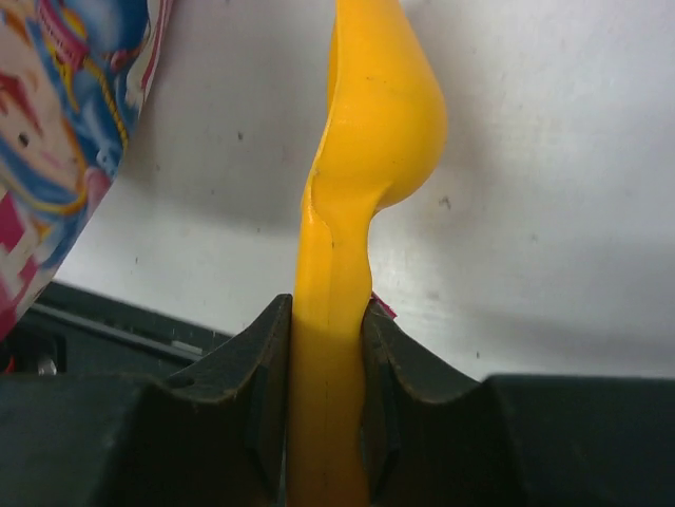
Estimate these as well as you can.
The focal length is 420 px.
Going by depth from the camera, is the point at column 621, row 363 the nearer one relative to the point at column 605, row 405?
no
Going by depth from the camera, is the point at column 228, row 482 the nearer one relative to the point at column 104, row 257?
yes
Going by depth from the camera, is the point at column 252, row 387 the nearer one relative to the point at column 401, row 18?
yes
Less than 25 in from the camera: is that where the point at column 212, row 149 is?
yes
